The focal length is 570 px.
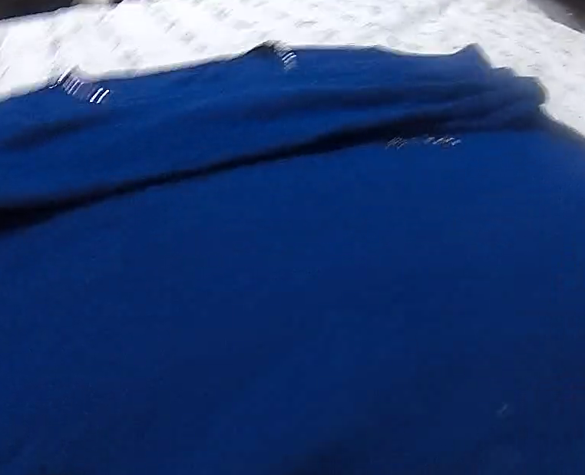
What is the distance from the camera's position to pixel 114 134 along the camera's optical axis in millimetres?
299

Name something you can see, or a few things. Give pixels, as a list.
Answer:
- thick band (213, 144)

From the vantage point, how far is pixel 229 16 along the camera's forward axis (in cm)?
64.0

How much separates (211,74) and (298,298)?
0.258m

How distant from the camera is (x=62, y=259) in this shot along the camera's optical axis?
22.2 cm

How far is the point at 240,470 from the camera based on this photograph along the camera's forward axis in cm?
14.5

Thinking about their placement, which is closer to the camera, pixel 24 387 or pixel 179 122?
pixel 24 387

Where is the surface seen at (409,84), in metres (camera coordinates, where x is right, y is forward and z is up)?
(0.081, 0.380, 0.108)

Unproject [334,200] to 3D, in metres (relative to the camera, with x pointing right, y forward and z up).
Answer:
(0.020, 0.271, 0.018)

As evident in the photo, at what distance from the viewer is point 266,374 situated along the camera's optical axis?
0.177m

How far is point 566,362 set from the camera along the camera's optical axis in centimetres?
19.0

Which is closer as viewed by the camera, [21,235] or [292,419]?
[292,419]

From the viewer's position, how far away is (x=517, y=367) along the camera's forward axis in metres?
0.187

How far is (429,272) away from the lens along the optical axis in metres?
0.228

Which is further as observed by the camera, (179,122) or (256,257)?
(179,122)

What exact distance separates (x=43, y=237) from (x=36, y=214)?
0.019 metres

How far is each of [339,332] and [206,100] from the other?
193 millimetres

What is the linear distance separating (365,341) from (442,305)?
0.129ft
